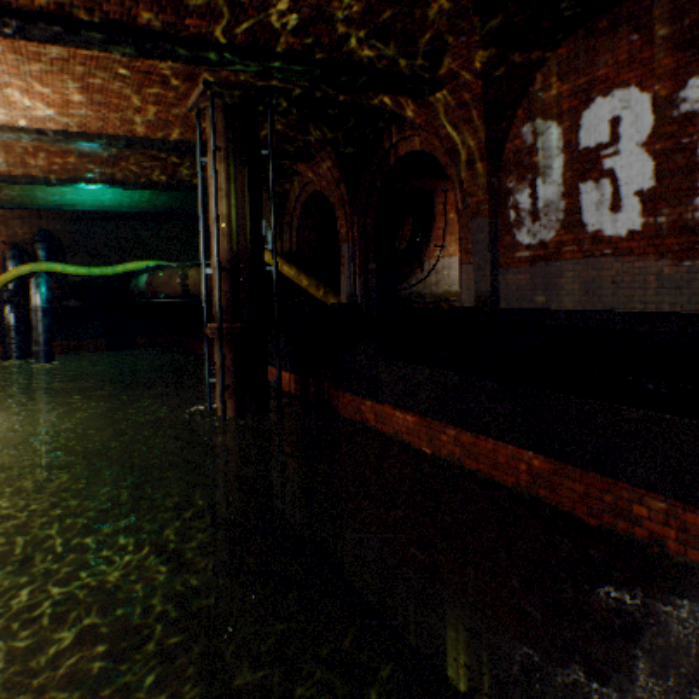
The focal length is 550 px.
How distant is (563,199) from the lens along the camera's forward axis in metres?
8.17

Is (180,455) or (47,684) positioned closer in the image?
(47,684)

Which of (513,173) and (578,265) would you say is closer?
(578,265)

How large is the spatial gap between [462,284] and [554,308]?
82.0 inches

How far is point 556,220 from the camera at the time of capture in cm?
833

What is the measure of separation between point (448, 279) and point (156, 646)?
15.5 meters

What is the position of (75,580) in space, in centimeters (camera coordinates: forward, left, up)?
(1305, 629, -519)

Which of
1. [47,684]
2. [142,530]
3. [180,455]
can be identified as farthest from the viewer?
[180,455]

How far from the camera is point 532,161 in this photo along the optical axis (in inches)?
339

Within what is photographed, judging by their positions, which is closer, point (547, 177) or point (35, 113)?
point (547, 177)

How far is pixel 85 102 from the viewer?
31.8ft

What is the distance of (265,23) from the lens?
671 centimetres

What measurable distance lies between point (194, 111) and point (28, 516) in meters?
13.1

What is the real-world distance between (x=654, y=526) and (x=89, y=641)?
10314 millimetres

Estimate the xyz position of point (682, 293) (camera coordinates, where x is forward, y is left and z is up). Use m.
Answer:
(6.80, -4.04, 0.72)

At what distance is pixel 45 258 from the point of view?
22452 millimetres

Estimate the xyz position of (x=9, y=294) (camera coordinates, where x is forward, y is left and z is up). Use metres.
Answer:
(21.70, 13.61, 2.28)

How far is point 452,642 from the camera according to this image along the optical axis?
7878mm

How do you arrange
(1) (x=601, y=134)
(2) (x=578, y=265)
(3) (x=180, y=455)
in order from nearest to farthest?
(1) (x=601, y=134)
(2) (x=578, y=265)
(3) (x=180, y=455)

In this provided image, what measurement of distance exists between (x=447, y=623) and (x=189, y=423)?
55.9 feet

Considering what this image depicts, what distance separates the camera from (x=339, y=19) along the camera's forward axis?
684cm

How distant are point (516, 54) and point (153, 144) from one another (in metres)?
7.48

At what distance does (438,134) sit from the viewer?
9.60 metres
